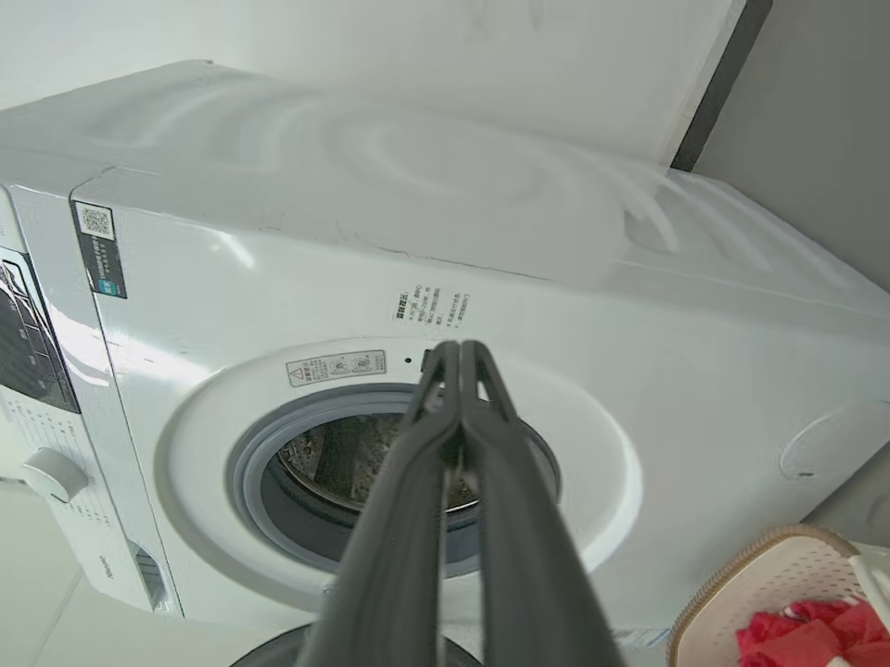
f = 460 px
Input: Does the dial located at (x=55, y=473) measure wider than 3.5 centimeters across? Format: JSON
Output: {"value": true}
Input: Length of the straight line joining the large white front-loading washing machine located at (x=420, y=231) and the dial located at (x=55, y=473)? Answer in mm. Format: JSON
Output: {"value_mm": 411}
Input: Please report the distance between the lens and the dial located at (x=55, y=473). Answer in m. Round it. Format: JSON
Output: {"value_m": 0.41}
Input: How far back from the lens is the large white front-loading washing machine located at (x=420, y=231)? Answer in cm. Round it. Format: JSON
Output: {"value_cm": 33}
